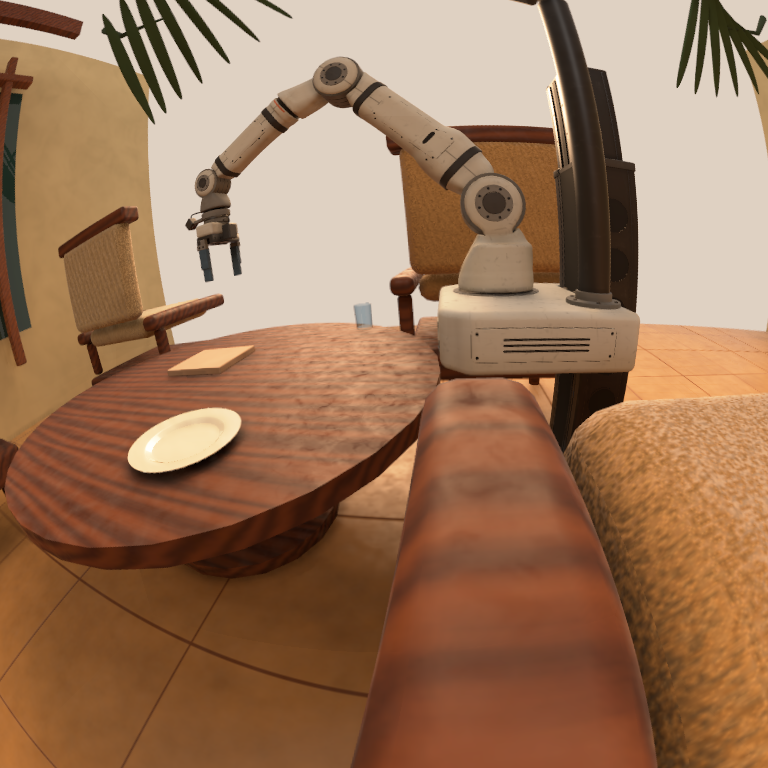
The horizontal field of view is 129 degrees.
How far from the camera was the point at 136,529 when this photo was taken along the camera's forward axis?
1.247ft

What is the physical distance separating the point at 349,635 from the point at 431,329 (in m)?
1.372

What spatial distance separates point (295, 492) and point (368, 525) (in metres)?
0.679

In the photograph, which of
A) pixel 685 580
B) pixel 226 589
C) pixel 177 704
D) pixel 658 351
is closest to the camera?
pixel 685 580

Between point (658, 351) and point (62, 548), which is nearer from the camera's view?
point (62, 548)

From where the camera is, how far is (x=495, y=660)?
0.243 feet

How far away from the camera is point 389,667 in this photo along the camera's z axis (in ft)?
0.277

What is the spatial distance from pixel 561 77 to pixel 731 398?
0.481m

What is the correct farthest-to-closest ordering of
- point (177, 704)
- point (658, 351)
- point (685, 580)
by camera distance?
point (658, 351) > point (177, 704) > point (685, 580)

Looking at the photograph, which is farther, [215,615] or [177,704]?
[215,615]

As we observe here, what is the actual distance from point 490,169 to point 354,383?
56.4cm

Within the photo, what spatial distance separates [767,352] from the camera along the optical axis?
1964 mm

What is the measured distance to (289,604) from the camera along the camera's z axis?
2.554 ft

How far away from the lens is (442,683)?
71 millimetres

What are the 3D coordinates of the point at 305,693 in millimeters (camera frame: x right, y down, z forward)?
(-177, 698, 532)

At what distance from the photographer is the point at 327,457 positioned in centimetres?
54.2

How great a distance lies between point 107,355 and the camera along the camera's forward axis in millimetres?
3104

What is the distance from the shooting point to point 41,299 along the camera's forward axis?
2.135 meters

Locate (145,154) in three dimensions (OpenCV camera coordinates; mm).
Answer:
(-3319, -3194, 3167)

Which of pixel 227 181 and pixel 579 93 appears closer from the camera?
pixel 579 93

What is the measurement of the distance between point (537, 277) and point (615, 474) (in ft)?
4.089

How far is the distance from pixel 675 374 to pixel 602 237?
2.289 m

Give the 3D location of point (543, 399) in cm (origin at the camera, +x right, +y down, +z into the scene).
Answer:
(88.3, 8.6, 175.2)
